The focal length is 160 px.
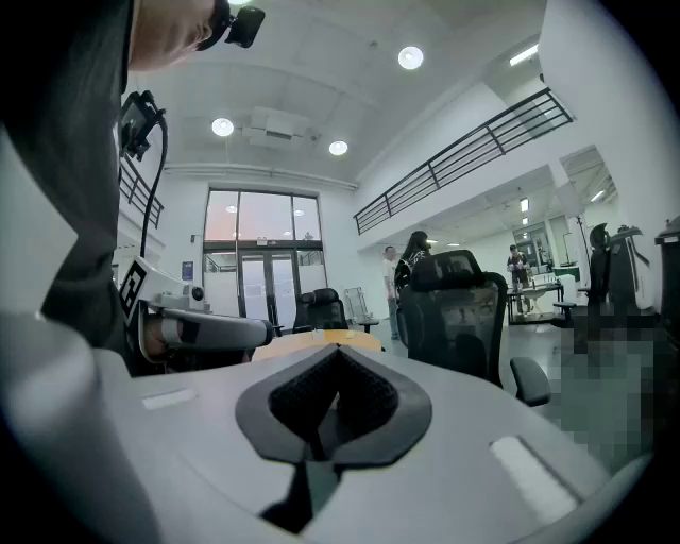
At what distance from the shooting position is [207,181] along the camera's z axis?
3.401 meters

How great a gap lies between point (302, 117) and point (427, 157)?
3107 millimetres

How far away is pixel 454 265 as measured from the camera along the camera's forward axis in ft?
2.128

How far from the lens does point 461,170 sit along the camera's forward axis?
2477mm

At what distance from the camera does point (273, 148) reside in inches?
147.01

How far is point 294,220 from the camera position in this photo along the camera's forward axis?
4807 mm

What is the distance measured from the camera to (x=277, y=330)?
7.106 feet

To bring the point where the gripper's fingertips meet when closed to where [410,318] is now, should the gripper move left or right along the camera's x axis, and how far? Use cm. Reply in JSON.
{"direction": "right", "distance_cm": 37.2}

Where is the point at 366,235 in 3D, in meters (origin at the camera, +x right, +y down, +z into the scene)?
(0.827, -0.943, 5.095)

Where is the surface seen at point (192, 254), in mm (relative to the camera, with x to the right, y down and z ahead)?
(-3572, -239, 3059)

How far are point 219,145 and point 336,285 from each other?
17.110 ft

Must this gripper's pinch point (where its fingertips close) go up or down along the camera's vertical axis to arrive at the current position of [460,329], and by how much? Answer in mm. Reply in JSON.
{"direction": "down", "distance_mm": 240}

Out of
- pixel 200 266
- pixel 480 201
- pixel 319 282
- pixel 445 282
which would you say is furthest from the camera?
pixel 319 282

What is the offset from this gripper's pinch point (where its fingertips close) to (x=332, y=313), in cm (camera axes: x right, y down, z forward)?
(-8.7, 49.8, 162.2)

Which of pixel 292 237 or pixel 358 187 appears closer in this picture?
pixel 292 237

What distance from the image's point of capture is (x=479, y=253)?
499.9 cm

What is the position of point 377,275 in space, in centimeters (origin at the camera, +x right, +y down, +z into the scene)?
(132.3, 40.2, 558.6)

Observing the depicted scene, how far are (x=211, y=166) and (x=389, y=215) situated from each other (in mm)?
4975

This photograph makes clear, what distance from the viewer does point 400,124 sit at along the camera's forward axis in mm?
3296

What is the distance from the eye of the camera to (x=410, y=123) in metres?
3.037

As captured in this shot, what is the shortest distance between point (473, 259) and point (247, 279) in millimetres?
4485

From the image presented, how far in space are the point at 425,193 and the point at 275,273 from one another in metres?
4.310

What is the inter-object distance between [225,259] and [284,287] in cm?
174.0

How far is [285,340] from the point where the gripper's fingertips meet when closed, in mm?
1356

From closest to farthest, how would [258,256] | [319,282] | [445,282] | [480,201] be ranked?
[445,282] < [480,201] < [258,256] < [319,282]

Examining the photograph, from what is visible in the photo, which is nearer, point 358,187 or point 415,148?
point 415,148

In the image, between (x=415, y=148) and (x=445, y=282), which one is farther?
(x=415, y=148)
